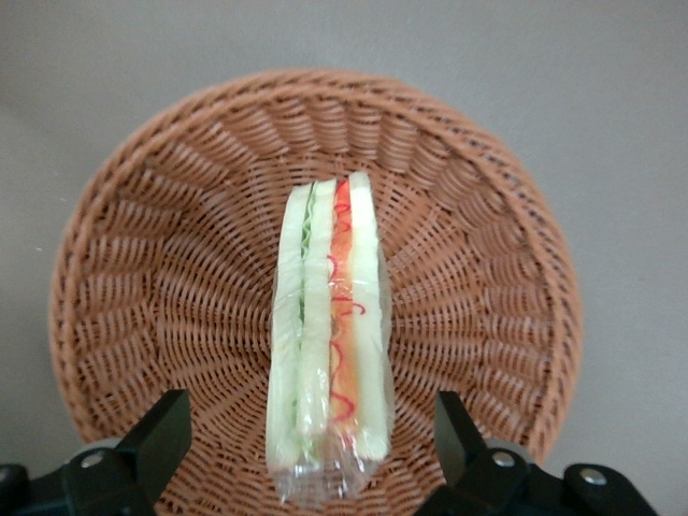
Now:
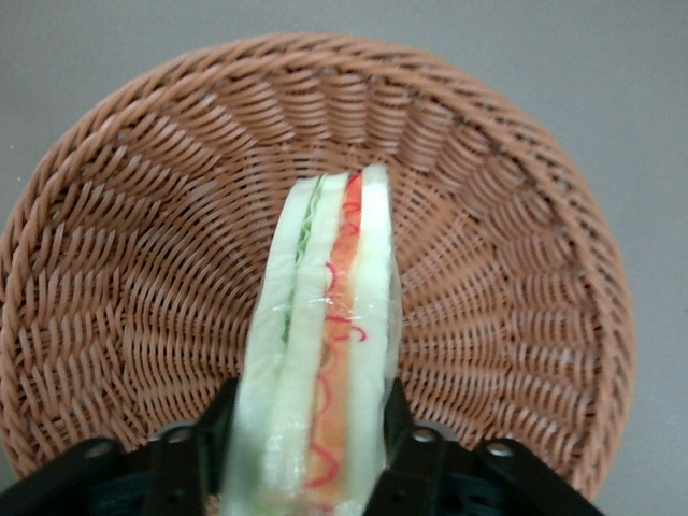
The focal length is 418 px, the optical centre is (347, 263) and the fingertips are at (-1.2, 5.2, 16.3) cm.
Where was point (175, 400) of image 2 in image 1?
[203, 377]
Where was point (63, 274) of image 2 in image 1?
[107, 277]
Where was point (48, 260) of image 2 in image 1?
[95, 266]
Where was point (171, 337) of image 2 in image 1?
[196, 324]
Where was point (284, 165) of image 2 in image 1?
[282, 174]
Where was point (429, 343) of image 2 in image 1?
[413, 319]
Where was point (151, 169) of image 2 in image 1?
[172, 186]
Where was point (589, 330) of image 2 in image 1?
[543, 300]
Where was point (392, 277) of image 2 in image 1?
[380, 264]
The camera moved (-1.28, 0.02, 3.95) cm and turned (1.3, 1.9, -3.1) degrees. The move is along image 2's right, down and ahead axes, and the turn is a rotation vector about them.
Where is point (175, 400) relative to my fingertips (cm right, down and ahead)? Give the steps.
Same point in image 1: (203, 377)
Lens distortion: small
With the camera's turn undone = (203, 377) rotated by (-1.3, -1.9, 3.1) degrees = (180, 380)
Parallax in y = 380 − 400 = -20 px
Pixels from centre = 380 − 263 = 117 px
Depth = (focal length × move down − pixels from centre × move ahead) ÷ parallax = (418 × 0.02 − 117 × 3.95) ÷ (-20) = (8.36 − 462.15) ÷ (-20) = -453.79 ÷ (-20) = 22.7 cm
Right of the camera = (x − centre x) × depth ÷ focal length = (175 − 347) × 22.7 ÷ 418 = -9.3 cm
Down from the camera = (y − centre y) × depth ÷ focal length = (400 − 263) × 22.7 ÷ 418 = 7.4 cm
Offset = (right, down, depth) − fingertips = (-9.3, 7.4, 22.7) − (-1.2, 5.2, 16.3) = (-8.1, 2.2, 6.4) cm
Between the fingers? no
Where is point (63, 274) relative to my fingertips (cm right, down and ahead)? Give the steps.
Same point in image 1: (107, 277)
Lens distortion: small
With the camera's turn undone = (107, 277) rotated by (-1.3, -1.9, 3.1) degrees = (87, 273)
Parallax in x = 87 − 63 = 24 px
Pixels from centre = 87 − 347 = -260 px
Depth = (focal length × move right − pixels from centre × move ahead) ÷ parallax = (418 × (-1.28) − (-260) × 3.95) ÷ 24 = (-535.04 − (-1027)) ÷ 24 = 491.96 ÷ 24 = 20.5 cm
Right of the camera = (x − centre x) × depth ÷ focal length = (63 − 347) × 20.5 ÷ 418 = -13.9 cm
Down from the camera = (y − centre y) × depth ÷ focal length = (274 − 263) × 20.5 ÷ 418 = 0.5 cm
Offset = (right, down, depth) − fingertips = (-13.9, 0.5, 20.5) − (-1.2, 5.2, 16.3) = (-12.7, -4.7, 4.2) cm
Between the fingers? no
